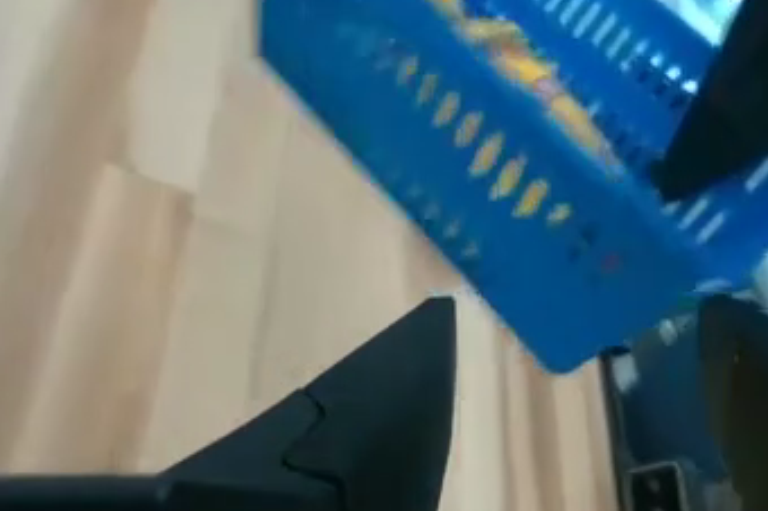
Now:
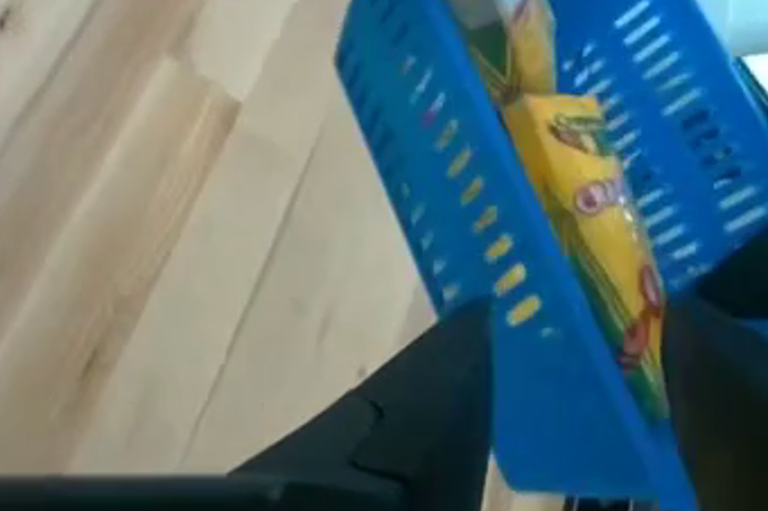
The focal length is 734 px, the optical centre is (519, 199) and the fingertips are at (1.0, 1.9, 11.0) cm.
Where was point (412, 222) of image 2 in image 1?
[394, 181]
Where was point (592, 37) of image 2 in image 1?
out of view
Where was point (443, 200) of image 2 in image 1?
[418, 135]
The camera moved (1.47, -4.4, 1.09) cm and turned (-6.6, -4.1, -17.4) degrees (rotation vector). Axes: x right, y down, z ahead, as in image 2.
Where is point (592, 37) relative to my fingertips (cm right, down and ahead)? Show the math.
Same point in image 1: out of view, so can't triangulate
Estimated depth ≈ 24.6 cm
Right of the camera = (x - centre x) · depth / focal length = (592 - 519) · 24.6 / 734 = 2.4 cm
Down from the camera = (y - centre y) · depth / focal length = (37 - 199) · 24.6 / 734 = -5.4 cm
From the fingertips = (right, down, depth) - fingertips = (2.4, -5.4, 24.6) - (1.0, 1.9, 11.0) = (1.4, -7.3, 13.6) cm
Between the fingers? no
